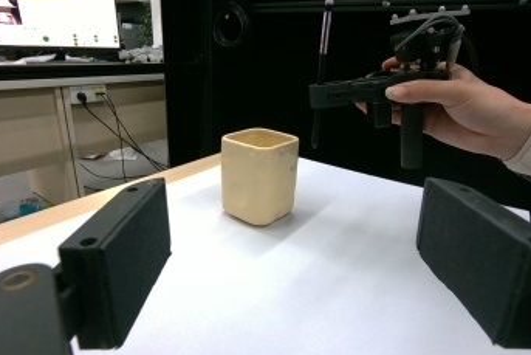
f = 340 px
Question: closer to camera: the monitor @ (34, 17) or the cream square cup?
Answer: The cream square cup.

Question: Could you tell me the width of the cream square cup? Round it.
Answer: 10 cm.

